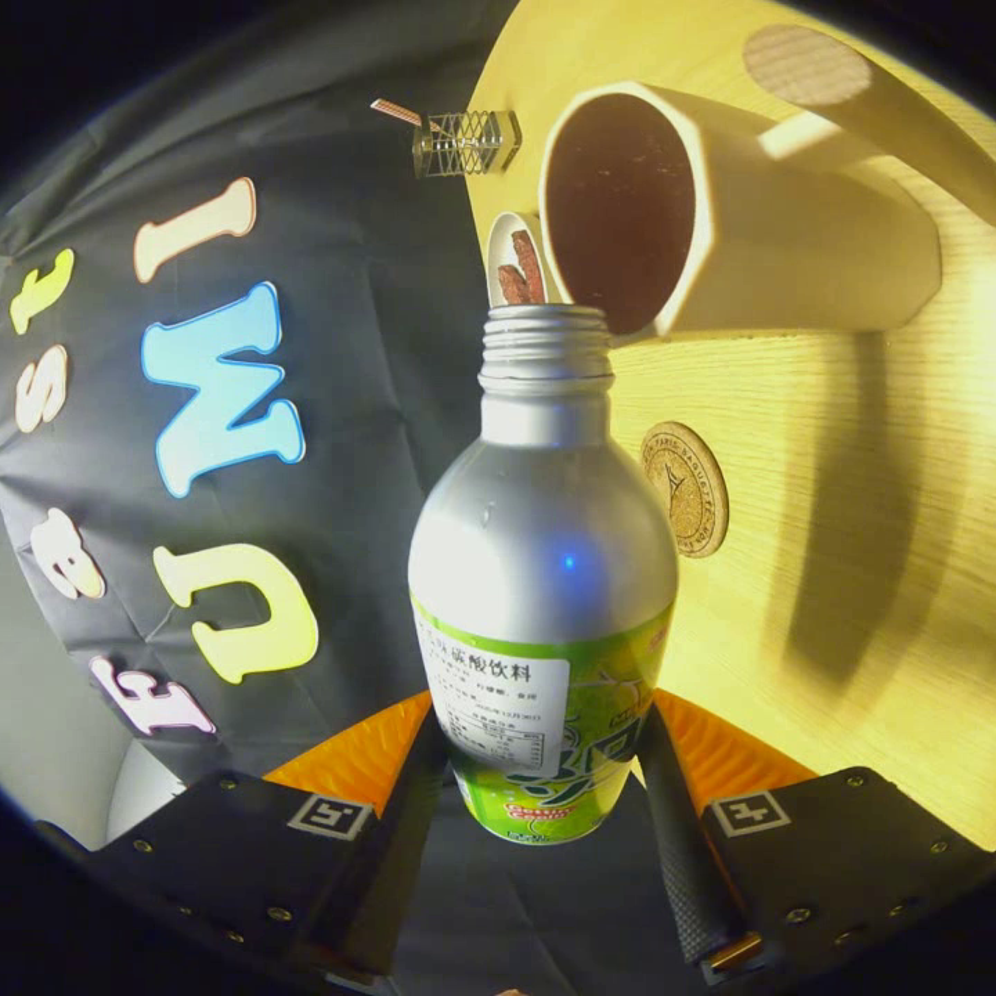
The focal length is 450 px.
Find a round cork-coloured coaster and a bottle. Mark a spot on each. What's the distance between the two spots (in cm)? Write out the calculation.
Round cork-coloured coaster: at (681, 468), depth ≈ 29.1 cm
Bottle: at (540, 551), depth ≈ 8.3 cm
Offset in the image plane ≈ 10.0 cm
Depth offset = 29.1 − 8.3 = 20.8 cm
Straight-line distance = √(offset in the image plane² + depth offset²) = √(10.0² + 20.8²) = 23.1 cm
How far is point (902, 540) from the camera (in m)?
0.144
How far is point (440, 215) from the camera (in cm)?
57.8
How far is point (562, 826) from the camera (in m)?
0.120
